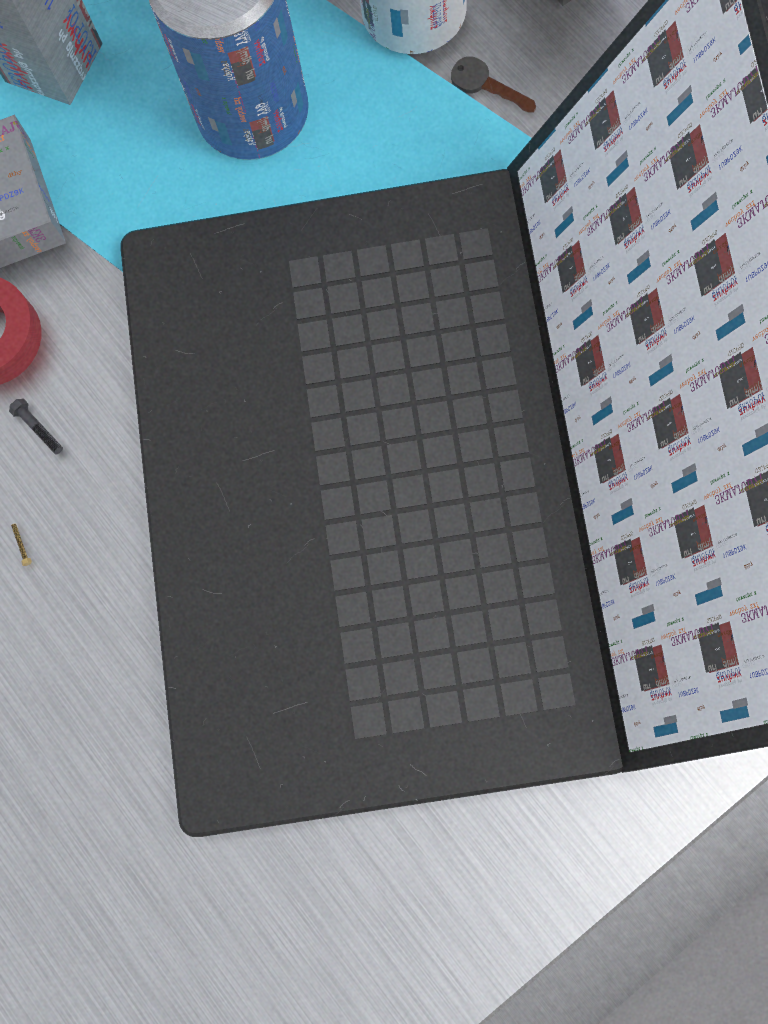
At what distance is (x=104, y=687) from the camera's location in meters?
0.646

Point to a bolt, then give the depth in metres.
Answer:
(21, 547), 0.663 metres

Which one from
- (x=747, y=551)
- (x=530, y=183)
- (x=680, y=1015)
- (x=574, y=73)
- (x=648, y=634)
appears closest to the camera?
(x=747, y=551)

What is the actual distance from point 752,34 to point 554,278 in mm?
174

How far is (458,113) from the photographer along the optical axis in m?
0.711

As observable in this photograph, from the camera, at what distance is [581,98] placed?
0.615 m

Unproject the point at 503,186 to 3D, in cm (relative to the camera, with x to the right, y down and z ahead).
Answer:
(6.6, -18.1, 68.5)

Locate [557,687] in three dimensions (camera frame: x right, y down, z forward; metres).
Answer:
(0.087, 0.088, 0.616)

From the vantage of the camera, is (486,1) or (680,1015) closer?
(486,1)

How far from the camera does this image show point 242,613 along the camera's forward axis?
0.636 meters

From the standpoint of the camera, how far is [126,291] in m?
0.685

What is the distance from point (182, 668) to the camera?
2.072 feet

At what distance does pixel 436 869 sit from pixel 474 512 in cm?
18.1

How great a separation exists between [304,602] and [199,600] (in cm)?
5.5

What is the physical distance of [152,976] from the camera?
609 millimetres

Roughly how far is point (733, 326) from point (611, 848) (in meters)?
0.263

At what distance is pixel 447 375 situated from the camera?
660mm

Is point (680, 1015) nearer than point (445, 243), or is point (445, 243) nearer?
point (445, 243)
